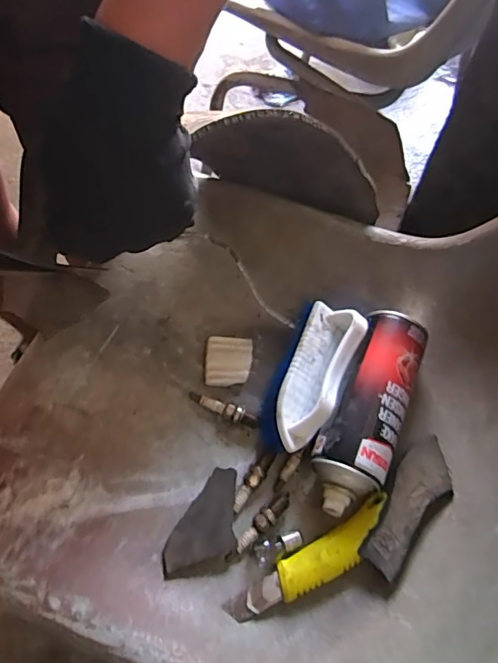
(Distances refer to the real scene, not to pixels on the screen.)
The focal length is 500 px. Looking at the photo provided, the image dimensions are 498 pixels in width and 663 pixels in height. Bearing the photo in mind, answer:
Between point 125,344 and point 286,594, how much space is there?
0.262 m

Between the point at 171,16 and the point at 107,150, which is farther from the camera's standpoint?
the point at 107,150

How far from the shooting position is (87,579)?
37.5 centimetres

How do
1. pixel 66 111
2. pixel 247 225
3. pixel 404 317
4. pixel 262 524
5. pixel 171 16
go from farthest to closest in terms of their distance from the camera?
pixel 247 225, pixel 404 317, pixel 262 524, pixel 66 111, pixel 171 16

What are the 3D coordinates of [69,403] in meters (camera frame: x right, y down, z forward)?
(-0.162, 0.065, 0.448)

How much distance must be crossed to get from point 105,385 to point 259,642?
249 millimetres

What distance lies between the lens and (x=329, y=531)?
1.402 feet

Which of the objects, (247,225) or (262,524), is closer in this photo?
(262,524)

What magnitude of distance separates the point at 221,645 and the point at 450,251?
0.402 metres

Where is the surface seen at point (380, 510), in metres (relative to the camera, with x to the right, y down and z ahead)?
(0.113, 0.154, 0.424)

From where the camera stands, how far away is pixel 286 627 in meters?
0.388

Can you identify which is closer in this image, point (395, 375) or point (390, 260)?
point (395, 375)

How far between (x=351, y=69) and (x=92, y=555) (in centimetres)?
68.3

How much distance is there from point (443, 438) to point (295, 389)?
5.90 inches

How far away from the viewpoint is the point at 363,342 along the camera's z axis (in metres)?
0.460

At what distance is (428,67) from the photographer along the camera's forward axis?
63.9cm

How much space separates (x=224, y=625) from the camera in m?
0.377

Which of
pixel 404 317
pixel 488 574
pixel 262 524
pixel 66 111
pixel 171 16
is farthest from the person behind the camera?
pixel 404 317

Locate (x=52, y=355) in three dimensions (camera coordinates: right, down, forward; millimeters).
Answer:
(-185, 23, 466)

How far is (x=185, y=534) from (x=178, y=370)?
149 millimetres

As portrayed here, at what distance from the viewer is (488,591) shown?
0.340 metres

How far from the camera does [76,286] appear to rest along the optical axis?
0.371 metres

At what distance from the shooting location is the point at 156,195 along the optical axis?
293 mm
